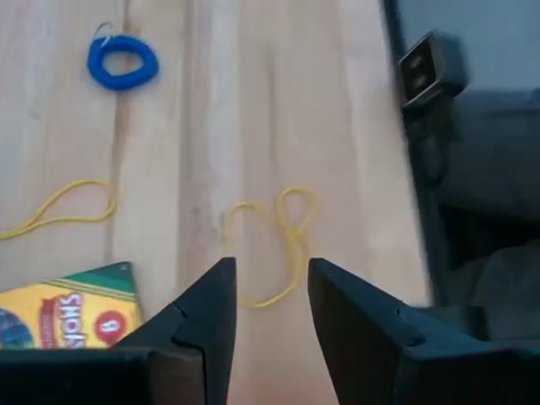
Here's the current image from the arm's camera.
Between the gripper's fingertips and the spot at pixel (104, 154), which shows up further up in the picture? the spot at pixel (104, 154)
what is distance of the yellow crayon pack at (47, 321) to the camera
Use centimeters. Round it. 20
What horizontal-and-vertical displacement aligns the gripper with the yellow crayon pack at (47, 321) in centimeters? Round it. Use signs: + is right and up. -12, -8
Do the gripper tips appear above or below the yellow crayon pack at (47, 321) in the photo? above
